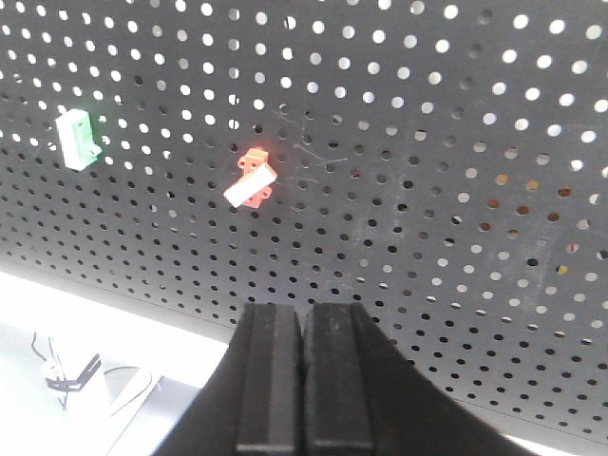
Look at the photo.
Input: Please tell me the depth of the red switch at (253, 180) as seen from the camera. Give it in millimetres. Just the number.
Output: 294
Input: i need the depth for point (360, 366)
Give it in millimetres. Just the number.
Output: 83
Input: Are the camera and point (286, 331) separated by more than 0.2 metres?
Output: no
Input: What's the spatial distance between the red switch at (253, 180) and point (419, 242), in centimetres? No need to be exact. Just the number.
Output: 11
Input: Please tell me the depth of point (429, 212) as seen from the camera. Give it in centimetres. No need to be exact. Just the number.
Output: 29
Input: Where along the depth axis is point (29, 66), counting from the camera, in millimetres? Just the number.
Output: 320
